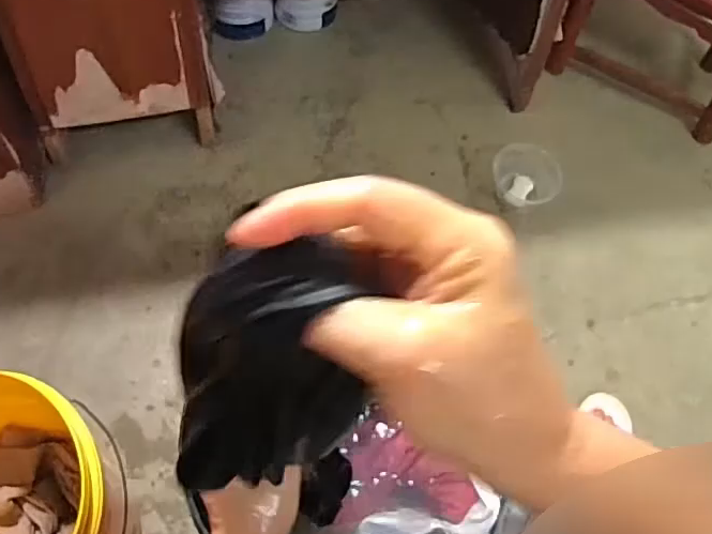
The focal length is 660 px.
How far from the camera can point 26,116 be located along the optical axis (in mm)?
939

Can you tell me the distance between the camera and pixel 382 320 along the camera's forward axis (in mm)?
199

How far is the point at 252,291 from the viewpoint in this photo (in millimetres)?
215

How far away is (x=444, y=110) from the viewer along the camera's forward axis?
47.82 inches

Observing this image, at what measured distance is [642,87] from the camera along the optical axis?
125.2cm

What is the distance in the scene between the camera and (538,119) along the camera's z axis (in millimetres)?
1185

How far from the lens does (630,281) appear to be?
3.380 ft

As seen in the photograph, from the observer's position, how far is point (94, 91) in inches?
36.61
